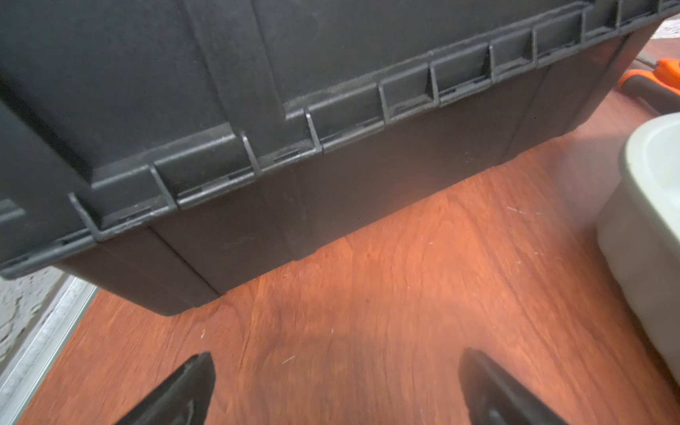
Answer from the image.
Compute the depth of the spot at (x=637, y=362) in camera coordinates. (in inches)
5.5
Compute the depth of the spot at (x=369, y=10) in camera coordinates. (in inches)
3.8
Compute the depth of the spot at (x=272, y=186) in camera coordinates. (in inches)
4.7
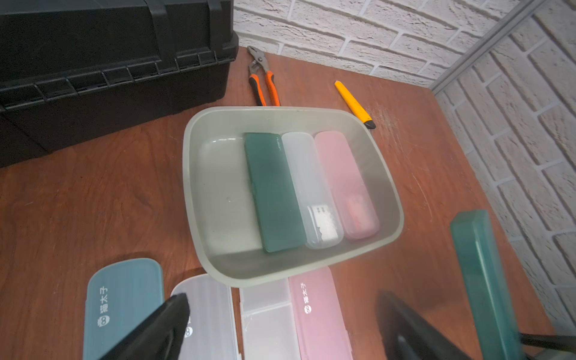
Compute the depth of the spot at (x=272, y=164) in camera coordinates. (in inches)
14.1
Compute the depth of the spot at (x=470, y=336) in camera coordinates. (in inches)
14.6
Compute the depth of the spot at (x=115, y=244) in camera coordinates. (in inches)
10.5
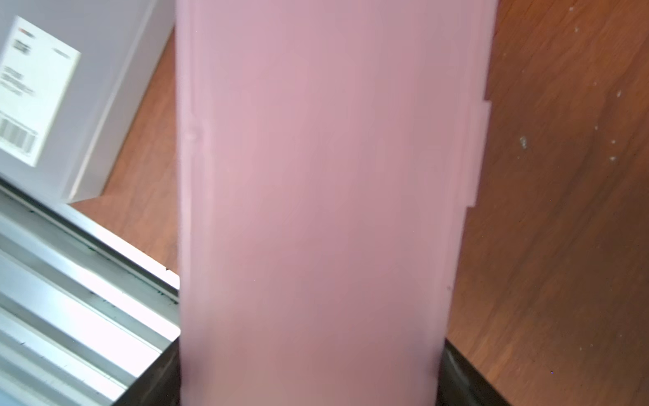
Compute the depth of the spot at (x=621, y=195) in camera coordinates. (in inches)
6.3
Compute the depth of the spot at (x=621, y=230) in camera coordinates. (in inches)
6.4
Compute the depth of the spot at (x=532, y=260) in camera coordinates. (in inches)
6.4
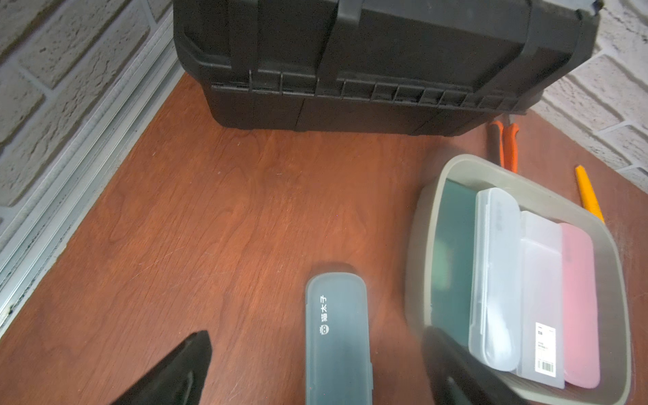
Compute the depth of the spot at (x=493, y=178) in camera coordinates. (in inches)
13.6
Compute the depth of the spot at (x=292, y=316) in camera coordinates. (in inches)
10.4
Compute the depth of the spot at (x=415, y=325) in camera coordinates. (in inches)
10.6
